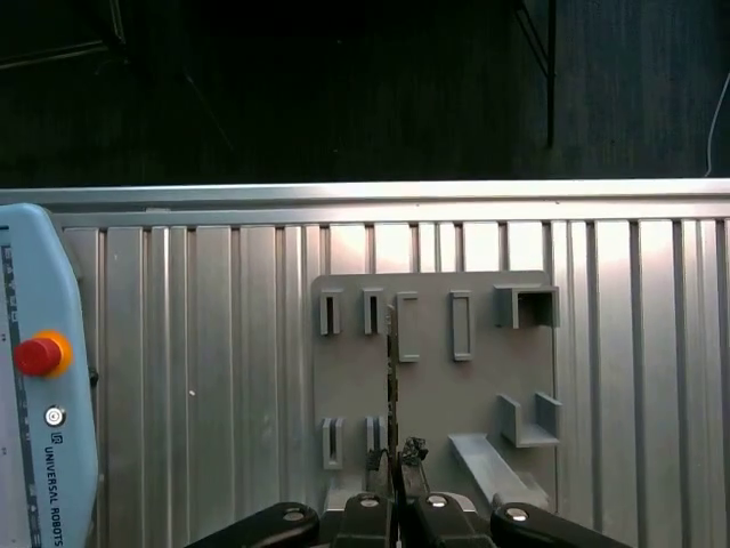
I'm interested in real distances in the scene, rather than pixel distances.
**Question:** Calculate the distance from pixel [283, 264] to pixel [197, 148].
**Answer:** 0.988m

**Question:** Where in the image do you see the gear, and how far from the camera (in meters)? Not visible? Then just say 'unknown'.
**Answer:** unknown

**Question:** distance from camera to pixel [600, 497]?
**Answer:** 0.398m

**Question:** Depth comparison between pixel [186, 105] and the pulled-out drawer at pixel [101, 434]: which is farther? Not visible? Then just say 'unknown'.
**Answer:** unknown

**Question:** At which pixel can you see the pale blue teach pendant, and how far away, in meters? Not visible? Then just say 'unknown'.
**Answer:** [41, 399], 0.357m

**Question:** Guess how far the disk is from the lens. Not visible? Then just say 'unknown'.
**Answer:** unknown

